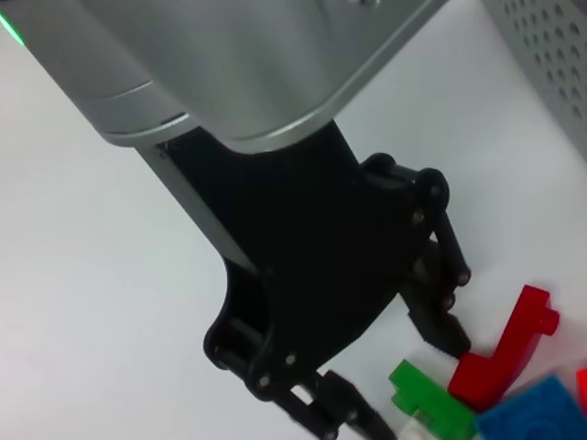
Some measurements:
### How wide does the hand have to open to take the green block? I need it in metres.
0.014 metres

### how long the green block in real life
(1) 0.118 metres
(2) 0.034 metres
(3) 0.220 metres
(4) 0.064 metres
(2)

